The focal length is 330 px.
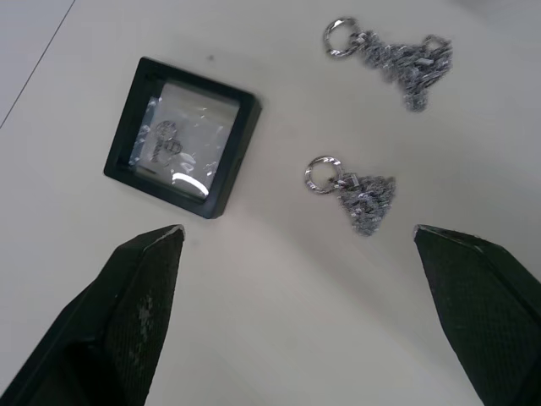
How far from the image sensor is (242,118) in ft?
0.588

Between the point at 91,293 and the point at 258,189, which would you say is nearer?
the point at 91,293

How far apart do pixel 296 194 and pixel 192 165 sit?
64mm

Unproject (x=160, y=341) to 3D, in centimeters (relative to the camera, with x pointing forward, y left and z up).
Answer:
(8.0, 2.7, -3.3)

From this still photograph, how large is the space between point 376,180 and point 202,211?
0.100m

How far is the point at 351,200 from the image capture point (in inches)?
7.37

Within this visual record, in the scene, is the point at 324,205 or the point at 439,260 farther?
the point at 324,205

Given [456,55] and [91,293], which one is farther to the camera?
[456,55]

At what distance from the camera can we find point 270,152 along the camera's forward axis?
0.199 metres

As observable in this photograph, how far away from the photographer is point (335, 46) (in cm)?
17.6

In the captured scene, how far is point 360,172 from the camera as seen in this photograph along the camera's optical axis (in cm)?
18.6

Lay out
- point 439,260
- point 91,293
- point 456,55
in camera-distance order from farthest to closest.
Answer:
point 456,55
point 439,260
point 91,293

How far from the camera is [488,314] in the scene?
6.9 centimetres

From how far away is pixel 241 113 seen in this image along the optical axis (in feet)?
0.588

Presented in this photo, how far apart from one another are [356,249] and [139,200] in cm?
14.1

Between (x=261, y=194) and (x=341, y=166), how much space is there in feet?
0.162

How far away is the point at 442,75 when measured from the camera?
0.173 m

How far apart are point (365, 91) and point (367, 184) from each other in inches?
2.02

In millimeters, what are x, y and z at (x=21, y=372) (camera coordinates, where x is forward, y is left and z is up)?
(54, 41, -28)

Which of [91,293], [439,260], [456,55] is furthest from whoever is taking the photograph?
[456,55]

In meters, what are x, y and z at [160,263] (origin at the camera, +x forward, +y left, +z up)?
(0.081, 0.027, -0.015)

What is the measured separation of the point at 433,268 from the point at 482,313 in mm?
21

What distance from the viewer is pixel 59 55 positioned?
23.0cm
